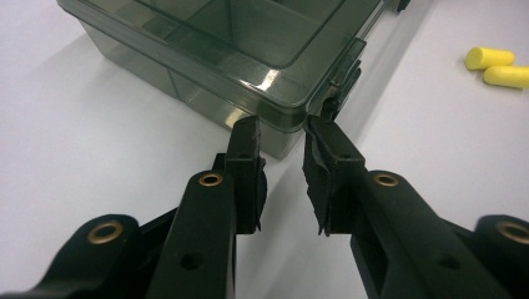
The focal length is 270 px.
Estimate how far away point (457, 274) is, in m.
0.046
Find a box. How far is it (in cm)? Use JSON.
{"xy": [262, 37], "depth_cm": 11.0}
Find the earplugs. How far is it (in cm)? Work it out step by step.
Location: (495, 65)
Opposite edges: (494, 85), (500, 49)
Size in pixels = √((500 - 494)² + (85 - 49)²) = 36 px
Actual size ≈ 2.1 cm
Depth = focal length · actual size / size in pixels = 270 · 2.1 / 36 = 15.8 cm
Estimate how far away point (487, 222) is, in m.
0.061
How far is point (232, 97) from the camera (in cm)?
10.3
